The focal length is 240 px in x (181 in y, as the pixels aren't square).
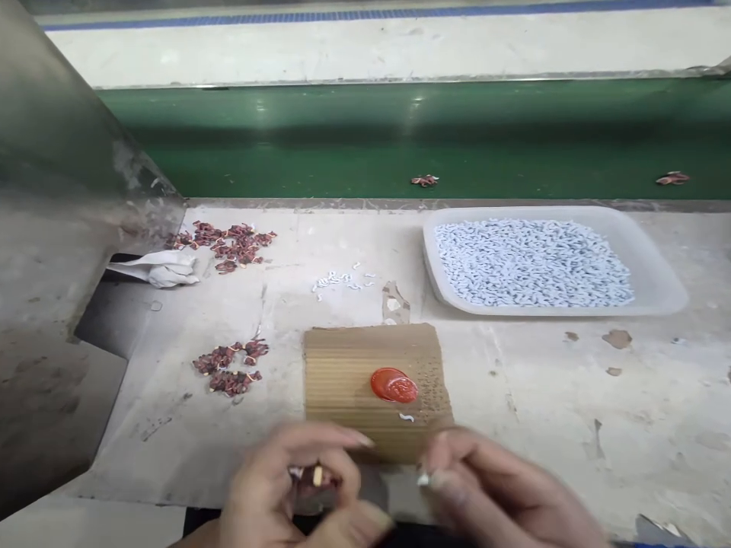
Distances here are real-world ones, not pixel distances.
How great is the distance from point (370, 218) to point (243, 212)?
176mm

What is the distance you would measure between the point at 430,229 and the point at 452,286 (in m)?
0.085

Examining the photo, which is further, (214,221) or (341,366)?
(214,221)

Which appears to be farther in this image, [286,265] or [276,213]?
[276,213]

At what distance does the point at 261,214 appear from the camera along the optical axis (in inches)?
12.29

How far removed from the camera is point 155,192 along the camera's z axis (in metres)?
0.224

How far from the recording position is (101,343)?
0.648 ft

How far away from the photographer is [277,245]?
29.8 cm

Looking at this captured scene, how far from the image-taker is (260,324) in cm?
24.9

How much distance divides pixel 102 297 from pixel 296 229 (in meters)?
0.269

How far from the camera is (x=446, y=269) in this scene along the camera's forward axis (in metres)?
0.276

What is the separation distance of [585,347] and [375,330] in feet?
0.722

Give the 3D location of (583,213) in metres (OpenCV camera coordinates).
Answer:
(0.244, -0.094, 0.368)

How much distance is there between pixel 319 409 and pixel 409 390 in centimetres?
8.7

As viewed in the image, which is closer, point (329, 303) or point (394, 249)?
point (329, 303)

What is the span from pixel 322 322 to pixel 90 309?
0.917 ft

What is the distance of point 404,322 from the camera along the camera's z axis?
28.8 cm

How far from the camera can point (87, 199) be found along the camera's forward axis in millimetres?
143

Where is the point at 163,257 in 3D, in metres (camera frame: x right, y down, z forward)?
(-0.216, -0.025, 0.214)

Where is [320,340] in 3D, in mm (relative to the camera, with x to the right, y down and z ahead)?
(-47, 95, 251)

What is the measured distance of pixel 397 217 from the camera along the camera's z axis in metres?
0.356
